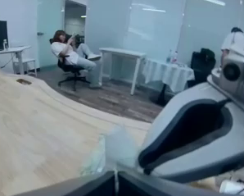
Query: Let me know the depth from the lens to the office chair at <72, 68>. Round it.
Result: The camera is separated from the office chair at <72, 68> by 2.2 m.
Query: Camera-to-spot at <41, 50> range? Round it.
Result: The z-distance from the camera to the spot at <41, 50> is 2.9 m.
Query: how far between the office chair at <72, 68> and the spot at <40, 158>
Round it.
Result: The actual distance between the office chair at <72, 68> and the spot at <40, 158> is close to 2.2 m.
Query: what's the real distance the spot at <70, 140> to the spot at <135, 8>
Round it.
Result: In the real scene, the spot at <70, 140> and the spot at <135, 8> are separated by 3.0 m, point to point.
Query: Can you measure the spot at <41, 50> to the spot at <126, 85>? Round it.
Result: The distance of the spot at <41, 50> from the spot at <126, 85> is about 2.5 m.
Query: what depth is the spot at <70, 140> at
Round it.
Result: Judging by eye, the spot at <70, 140> is 0.2 m from the camera.
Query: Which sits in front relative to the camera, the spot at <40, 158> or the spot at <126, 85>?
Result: Between the spot at <40, 158> and the spot at <126, 85>, the one closer to the camera is the spot at <40, 158>.
